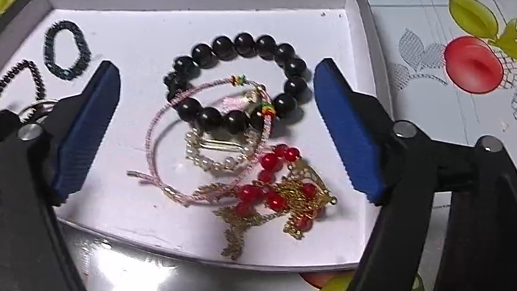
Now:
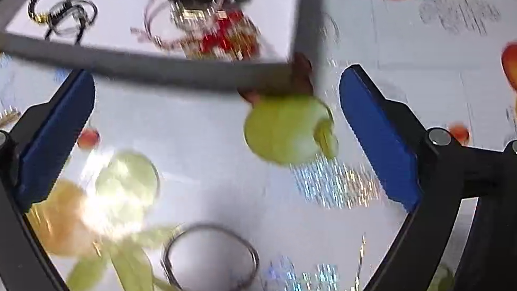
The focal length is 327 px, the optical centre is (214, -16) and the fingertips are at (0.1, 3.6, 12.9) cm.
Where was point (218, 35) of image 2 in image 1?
[262, 186]
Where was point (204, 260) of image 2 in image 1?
out of view
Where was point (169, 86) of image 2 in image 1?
[193, 263]
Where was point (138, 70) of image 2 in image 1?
[146, 250]
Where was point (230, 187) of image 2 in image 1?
out of view
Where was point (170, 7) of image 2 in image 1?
[184, 130]
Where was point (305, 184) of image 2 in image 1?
out of view
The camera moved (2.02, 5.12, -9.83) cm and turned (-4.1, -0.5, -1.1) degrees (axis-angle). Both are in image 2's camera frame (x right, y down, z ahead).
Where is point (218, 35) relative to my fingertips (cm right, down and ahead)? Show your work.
Match in image 1: (262, 186)
Lens distortion: too large to triangulate
Estimated depth ≈ 24.2 cm
Right of the camera = (x - centre x) * depth / focal length = (218 - 214) * 24.2 / 327 = 0.3 cm
Down from the camera = (y - centre y) * depth / focal length = (35 - (-16)) * 24.2 / 327 = 3.8 cm
From the fingertips = (right, down, depth) - fingertips = (0.3, 3.8, 24.2) - (0.1, 3.6, 12.9) = (0.2, 0.2, 11.3) cm
Would closing now pinch that exact spot? no
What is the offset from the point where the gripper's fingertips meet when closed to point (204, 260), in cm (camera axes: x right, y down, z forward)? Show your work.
Match in image 1: out of view, so can't triangulate
Estimated depth ≈ 12.2 cm
Right of the camera ≈ -0.5 cm
Down from the camera ≈ 14.1 cm
From the fingertips = (right, down, depth) - fingertips = (-0.5, 14.1, 12.2) - (0.1, 3.6, 12.9) = (-0.6, 10.5, -0.7) cm
Would closing now pinch that exact spot? no
